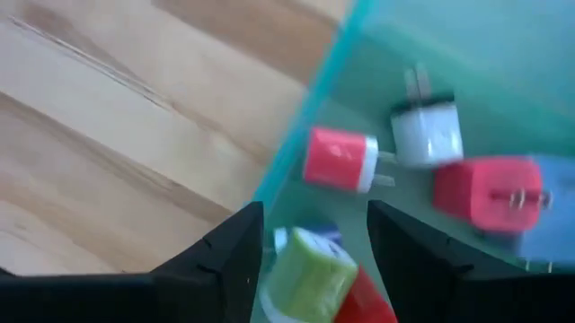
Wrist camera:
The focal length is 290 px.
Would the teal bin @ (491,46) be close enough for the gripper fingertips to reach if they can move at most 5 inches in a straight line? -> No
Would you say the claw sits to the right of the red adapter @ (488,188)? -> No
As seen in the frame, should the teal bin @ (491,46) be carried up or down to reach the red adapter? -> Down
